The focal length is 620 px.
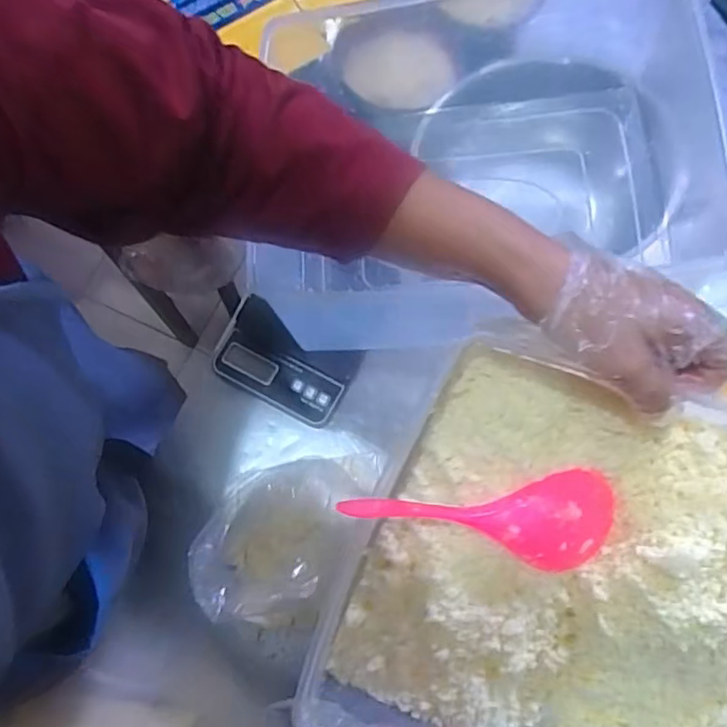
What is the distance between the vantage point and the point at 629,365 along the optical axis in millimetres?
322

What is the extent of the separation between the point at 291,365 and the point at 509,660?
33.3 centimetres

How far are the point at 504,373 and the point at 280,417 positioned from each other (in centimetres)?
28.8

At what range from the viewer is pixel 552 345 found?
0.32m

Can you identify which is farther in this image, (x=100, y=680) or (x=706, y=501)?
(x=100, y=680)

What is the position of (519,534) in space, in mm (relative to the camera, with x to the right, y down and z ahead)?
(93, 102, 362)

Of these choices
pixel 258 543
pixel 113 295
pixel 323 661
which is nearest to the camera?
pixel 323 661

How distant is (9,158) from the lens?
0.24 m

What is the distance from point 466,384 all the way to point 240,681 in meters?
0.35

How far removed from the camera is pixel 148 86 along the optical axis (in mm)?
294

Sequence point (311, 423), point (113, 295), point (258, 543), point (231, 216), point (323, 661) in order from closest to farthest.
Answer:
point (231, 216), point (323, 661), point (258, 543), point (311, 423), point (113, 295)

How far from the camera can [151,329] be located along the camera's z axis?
139.2 cm

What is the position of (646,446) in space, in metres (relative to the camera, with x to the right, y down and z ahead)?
(0.185, 0.055, 0.401)

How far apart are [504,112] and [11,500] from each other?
0.57m

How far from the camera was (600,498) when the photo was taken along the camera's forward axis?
38.4 centimetres

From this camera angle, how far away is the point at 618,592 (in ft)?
1.31

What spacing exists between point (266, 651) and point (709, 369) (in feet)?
1.42

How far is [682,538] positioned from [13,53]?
0.42m

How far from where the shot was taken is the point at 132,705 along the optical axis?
502 mm

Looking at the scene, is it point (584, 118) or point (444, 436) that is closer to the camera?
point (444, 436)

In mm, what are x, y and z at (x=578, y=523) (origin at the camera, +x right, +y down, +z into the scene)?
(132, 99, 373)

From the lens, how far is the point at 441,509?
358 millimetres

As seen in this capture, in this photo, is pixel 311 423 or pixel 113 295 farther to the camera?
pixel 113 295
